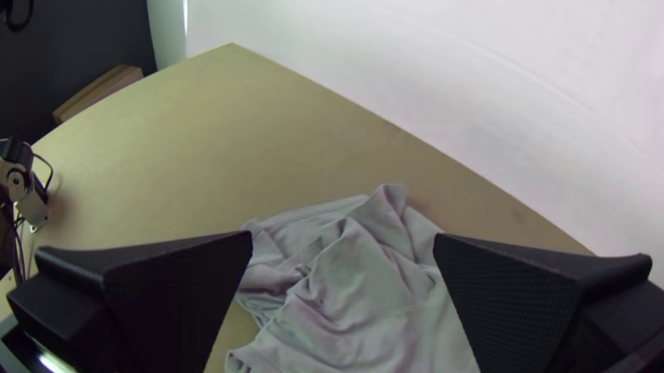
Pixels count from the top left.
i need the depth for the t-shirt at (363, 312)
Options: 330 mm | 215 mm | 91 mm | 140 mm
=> 330 mm
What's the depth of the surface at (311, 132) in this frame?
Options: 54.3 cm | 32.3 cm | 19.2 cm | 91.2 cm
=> 54.3 cm
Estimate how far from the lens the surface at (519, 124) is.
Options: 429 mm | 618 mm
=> 429 mm
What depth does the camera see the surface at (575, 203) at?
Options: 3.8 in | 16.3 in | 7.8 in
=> 16.3 in
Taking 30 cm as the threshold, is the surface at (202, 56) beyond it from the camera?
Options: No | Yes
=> Yes
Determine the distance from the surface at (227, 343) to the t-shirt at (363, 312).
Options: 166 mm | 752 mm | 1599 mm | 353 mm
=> 166 mm
